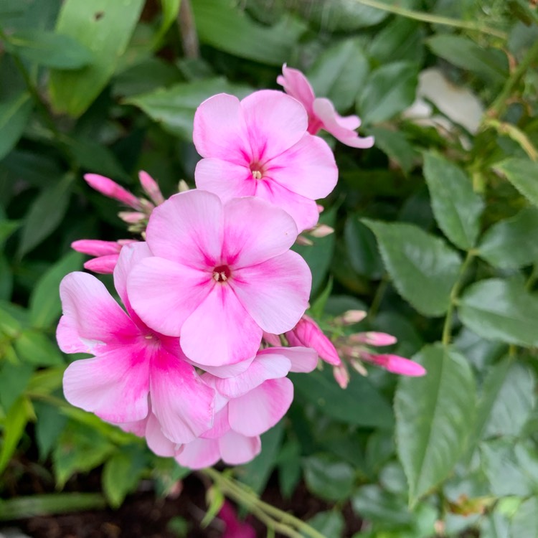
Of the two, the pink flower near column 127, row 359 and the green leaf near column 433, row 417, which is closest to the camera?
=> The pink flower
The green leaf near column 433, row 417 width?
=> ~2.0 cm
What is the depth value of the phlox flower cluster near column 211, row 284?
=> ~14.5 cm
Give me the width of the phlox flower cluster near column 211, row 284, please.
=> ~6.9 cm
